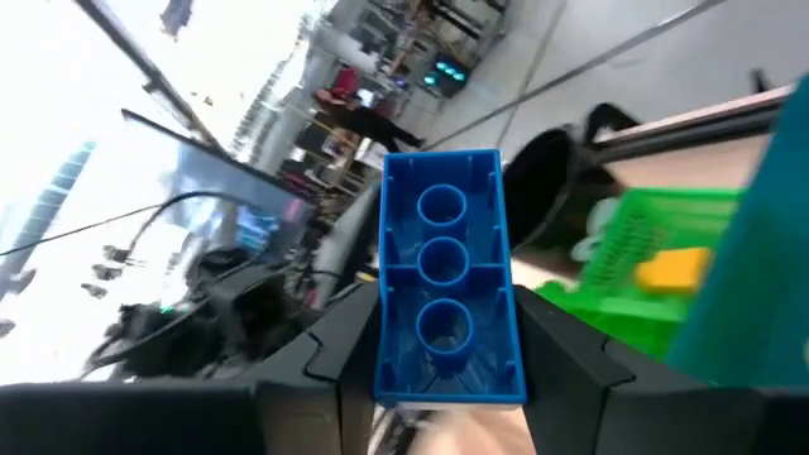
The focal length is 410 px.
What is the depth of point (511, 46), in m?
4.004
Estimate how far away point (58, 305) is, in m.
3.078
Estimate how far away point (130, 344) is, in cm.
32.2
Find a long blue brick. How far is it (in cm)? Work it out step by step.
Position in the image: (441, 290)
Edge pixels: (378, 278), (510, 277)
Span in pixels = √((510 − 378)² + (278 − 277)²) = 132 px
True span ≈ 3.1 cm
Depth = focal length × true span / span in pixels = 410 × 3.1 / 132 = 9.6 cm
